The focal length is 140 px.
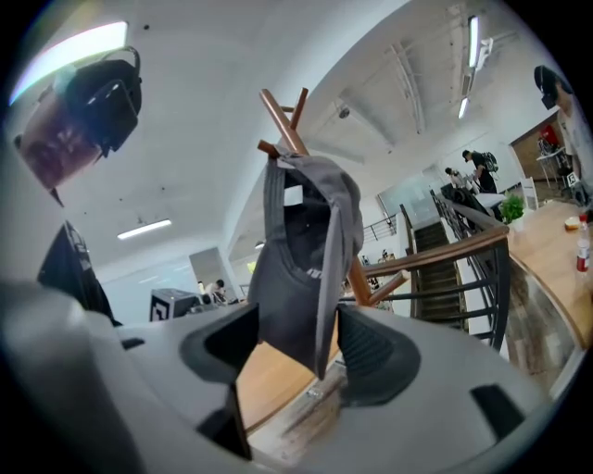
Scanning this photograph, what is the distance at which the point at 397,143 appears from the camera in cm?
389.5

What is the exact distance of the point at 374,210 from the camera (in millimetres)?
6265

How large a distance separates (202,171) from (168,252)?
93.36 inches

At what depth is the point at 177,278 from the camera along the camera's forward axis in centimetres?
297.9

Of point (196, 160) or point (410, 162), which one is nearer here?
point (196, 160)

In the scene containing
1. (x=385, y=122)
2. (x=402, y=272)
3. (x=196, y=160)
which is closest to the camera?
(x=402, y=272)

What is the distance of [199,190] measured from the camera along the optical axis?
2969mm

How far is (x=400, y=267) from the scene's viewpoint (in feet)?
2.019

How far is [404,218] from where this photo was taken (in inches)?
180.03

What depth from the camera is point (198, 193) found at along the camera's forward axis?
3038mm

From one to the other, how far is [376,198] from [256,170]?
6.977 meters

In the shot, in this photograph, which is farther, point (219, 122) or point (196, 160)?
point (196, 160)

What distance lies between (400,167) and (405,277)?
675.7 cm

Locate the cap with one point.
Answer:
(297, 268)

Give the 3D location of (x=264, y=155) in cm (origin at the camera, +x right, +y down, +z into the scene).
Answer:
(-30.5, -76.9, 120.4)

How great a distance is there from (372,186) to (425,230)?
301.9 cm

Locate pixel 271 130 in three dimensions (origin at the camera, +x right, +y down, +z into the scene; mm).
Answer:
(-216, -933, 1039)

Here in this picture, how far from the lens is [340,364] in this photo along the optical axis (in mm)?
1050
